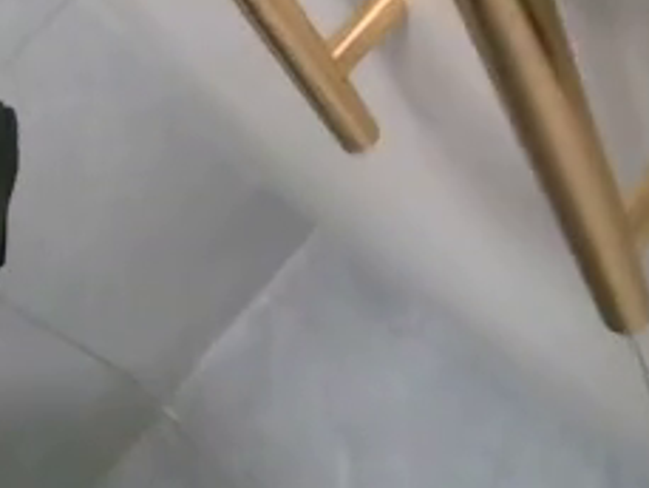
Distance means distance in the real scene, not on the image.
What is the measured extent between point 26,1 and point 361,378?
0.455 m

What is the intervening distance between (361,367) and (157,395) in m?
0.184

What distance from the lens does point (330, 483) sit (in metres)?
0.818

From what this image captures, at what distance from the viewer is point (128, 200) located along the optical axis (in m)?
0.685

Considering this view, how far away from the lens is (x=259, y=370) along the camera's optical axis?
88.6cm

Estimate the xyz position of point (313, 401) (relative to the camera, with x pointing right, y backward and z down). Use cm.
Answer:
(-1.0, -86.0, 14.1)

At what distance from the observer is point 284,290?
85.8 centimetres

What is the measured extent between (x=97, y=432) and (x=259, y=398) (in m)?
0.154

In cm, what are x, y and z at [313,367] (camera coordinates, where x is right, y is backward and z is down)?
(-1.0, -87.3, 11.3)

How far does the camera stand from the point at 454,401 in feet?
2.620

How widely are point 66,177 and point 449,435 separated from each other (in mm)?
378

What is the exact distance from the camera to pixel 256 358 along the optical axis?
0.875 meters

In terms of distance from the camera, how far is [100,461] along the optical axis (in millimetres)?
838

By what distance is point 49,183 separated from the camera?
2.076ft

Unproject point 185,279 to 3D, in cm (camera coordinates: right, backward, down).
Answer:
(-11.4, -77.0, 2.8)

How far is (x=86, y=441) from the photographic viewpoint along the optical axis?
2.662 ft
